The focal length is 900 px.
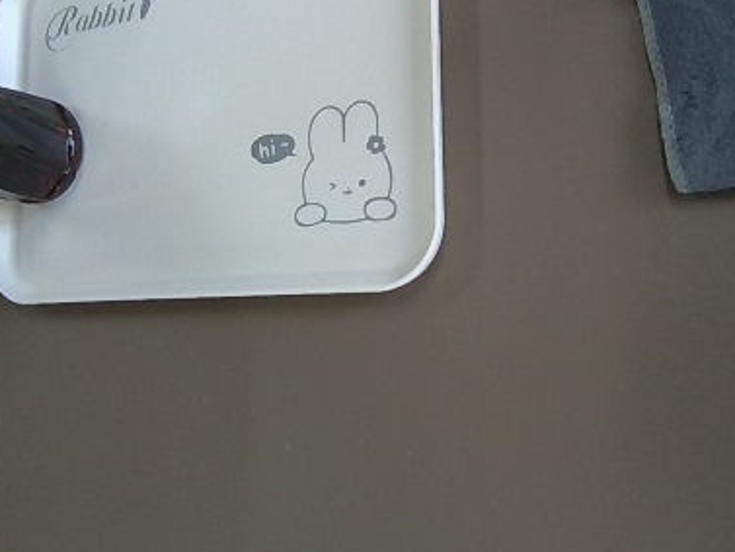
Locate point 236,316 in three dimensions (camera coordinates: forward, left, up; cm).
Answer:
(49.2, 7.0, -2.2)

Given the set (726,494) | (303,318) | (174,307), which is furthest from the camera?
(174,307)

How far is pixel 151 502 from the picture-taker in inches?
20.22

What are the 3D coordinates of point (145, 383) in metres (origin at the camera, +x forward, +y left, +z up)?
(0.521, 0.124, -0.059)

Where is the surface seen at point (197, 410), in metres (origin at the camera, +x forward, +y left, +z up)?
(0.501, 0.091, -0.072)

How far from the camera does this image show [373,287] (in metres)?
0.436

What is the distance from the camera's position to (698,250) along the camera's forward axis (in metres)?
0.377

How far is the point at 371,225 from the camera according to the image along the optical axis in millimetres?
453

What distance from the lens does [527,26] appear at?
0.418 meters

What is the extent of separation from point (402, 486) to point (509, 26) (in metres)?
0.227

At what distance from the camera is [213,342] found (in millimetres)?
499

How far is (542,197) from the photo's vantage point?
41.1cm

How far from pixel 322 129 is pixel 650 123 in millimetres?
170

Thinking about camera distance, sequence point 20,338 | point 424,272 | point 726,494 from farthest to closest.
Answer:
point 20,338
point 424,272
point 726,494

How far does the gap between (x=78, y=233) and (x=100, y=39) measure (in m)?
0.118

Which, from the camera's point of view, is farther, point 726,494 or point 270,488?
point 270,488

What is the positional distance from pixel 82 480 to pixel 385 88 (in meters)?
0.285

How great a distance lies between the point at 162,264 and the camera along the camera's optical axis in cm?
51.7

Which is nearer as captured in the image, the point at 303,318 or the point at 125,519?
the point at 303,318

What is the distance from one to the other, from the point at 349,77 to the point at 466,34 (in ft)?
0.220

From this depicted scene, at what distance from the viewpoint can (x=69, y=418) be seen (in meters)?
0.546

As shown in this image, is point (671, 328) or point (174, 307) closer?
point (671, 328)

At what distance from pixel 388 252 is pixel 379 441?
0.092 meters
